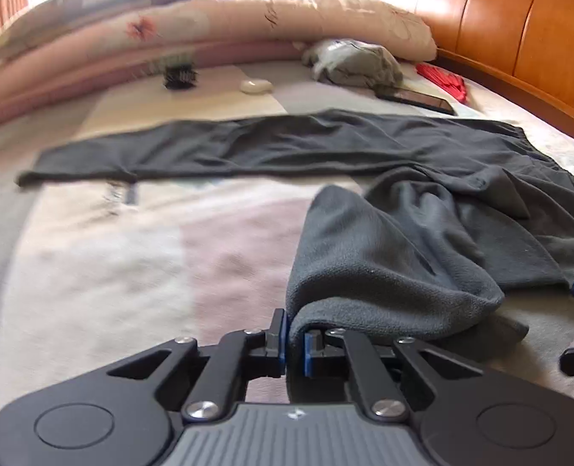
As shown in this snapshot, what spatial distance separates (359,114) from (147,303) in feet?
1.269

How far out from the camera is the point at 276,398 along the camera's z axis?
0.488 feet

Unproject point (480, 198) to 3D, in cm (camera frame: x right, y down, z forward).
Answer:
(17.5, -3.3, 24.8)

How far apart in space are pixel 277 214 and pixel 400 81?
53.9cm

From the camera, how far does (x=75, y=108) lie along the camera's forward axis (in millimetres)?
556

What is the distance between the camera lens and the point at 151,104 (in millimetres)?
515

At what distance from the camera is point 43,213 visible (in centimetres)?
26.7

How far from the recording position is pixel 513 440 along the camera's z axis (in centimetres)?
4.1

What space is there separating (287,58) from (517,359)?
855mm

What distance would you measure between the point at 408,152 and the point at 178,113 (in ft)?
1.167

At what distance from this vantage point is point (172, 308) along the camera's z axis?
19.4 centimetres

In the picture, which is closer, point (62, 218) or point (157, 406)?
point (157, 406)

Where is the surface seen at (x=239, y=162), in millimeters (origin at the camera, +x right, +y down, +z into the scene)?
(-52, -78, 340)

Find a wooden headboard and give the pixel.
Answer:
(532,37)

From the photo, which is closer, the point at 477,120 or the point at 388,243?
the point at 388,243

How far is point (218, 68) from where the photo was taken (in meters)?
0.721

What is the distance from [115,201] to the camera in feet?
0.930

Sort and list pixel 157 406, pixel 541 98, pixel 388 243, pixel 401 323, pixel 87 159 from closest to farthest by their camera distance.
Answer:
1. pixel 157 406
2. pixel 401 323
3. pixel 388 243
4. pixel 87 159
5. pixel 541 98
